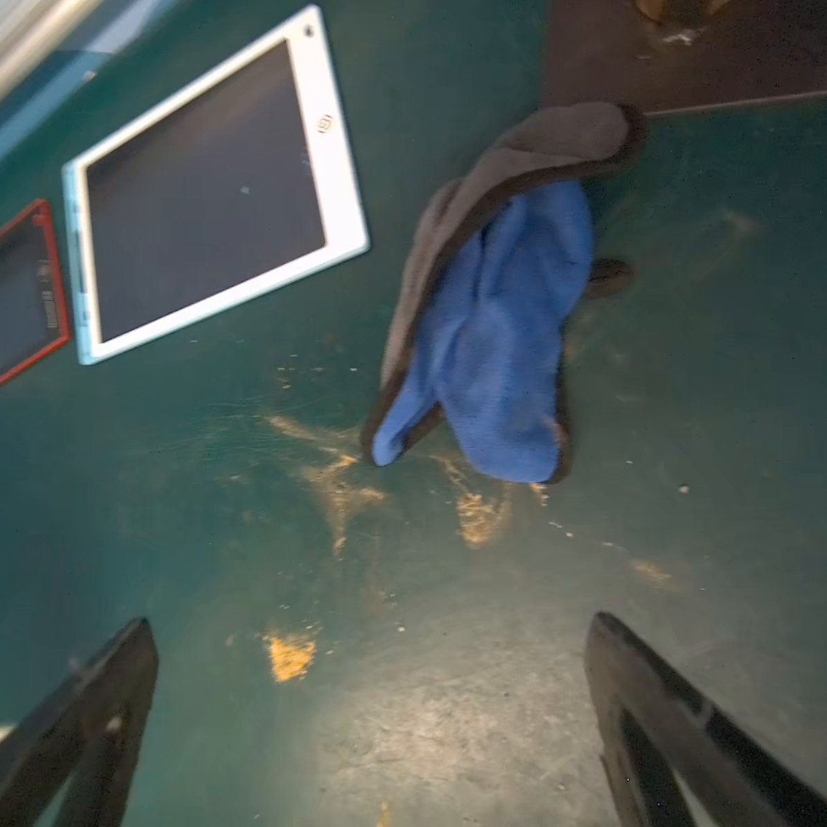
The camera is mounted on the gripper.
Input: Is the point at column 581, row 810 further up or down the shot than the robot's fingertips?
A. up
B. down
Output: B
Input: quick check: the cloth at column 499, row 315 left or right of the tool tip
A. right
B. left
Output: A
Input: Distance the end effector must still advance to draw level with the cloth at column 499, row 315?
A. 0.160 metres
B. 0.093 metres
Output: A
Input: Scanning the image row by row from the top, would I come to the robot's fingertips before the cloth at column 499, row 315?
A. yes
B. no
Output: B
